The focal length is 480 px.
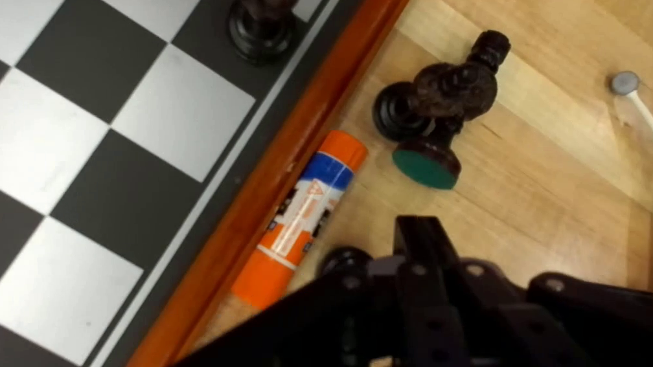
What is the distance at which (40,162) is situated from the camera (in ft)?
0.582

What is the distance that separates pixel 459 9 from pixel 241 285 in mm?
169

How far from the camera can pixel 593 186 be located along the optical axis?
0.247 m

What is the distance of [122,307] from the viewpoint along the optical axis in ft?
0.588

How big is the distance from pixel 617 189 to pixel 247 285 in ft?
0.653

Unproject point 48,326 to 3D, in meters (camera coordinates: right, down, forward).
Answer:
(-0.101, 0.052, 0.174)

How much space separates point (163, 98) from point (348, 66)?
0.253ft

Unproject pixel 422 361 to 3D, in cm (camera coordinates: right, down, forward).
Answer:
(1.7, 3.2, 8.4)

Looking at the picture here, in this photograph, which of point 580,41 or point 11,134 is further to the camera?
point 580,41

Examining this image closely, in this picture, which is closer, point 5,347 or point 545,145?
point 5,347

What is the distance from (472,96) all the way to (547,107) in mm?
59

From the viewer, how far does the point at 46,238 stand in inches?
6.93

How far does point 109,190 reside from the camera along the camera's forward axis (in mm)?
181

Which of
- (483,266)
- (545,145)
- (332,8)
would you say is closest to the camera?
(483,266)

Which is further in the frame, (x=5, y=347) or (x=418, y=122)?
(x=418, y=122)

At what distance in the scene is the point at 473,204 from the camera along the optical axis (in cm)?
23.2

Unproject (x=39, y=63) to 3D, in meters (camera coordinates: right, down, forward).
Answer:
(-0.106, -0.045, 0.180)

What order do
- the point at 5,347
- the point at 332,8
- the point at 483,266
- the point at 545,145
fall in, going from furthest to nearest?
the point at 545,145, the point at 332,8, the point at 5,347, the point at 483,266

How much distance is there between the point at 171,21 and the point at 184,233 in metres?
0.083

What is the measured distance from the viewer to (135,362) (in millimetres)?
179

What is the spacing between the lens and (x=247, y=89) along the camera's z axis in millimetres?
194

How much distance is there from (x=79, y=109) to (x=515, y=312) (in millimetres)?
165

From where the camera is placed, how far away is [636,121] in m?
0.255
